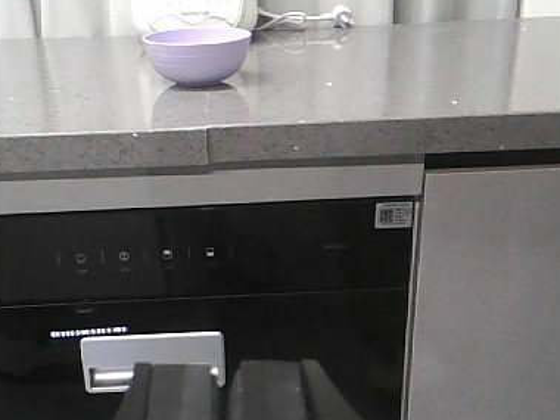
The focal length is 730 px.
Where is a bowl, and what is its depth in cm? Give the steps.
Position in the image: (190, 55)
Opposite edges: (149, 57), (243, 57)
Size in the image = 243 − 149 = 94 px
Physical size ≈ 11.3 cm
Distance from the camera = focal length × physical size ÷ size in the image = 730 × 11.3 ÷ 94 = 87.8 cm
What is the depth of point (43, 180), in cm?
75.5
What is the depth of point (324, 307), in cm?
82.9
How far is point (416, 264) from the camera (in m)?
0.813
